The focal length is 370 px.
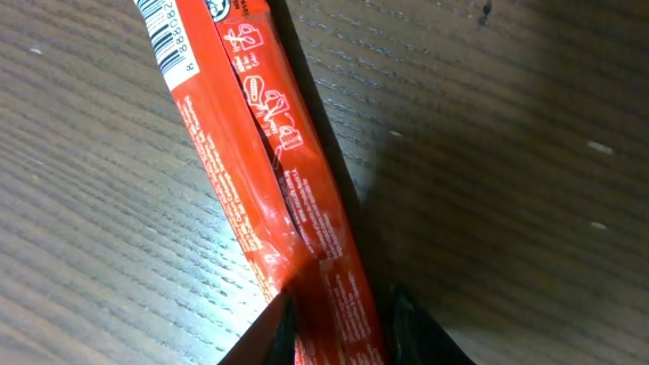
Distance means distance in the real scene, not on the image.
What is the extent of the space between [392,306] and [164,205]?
6.7cm

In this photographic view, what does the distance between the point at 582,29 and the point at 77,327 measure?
0.529ft

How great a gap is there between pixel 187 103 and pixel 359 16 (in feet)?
0.14

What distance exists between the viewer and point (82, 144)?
106 mm

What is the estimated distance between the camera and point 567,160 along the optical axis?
0.08 m

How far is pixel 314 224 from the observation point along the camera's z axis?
0.289 feet

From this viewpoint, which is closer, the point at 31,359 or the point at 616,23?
the point at 616,23

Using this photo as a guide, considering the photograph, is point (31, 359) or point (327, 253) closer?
point (327, 253)

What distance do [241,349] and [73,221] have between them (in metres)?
0.08

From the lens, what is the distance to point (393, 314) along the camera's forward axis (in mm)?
87

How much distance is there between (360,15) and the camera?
0.08m

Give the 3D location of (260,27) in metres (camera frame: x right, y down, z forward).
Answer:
(-0.014, -0.034, 0.083)

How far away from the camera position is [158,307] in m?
0.11

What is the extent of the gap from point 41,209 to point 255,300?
7.2 centimetres

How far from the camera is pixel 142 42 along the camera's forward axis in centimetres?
9.6

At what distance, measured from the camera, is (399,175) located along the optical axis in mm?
88

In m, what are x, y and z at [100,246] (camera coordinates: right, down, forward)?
(-0.067, 0.019, 0.112)

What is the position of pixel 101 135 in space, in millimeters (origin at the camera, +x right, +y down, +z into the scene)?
(-62, -13, 104)

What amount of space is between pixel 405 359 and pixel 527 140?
5.3cm

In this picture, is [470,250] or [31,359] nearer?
[470,250]

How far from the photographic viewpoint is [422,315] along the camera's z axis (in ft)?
0.25
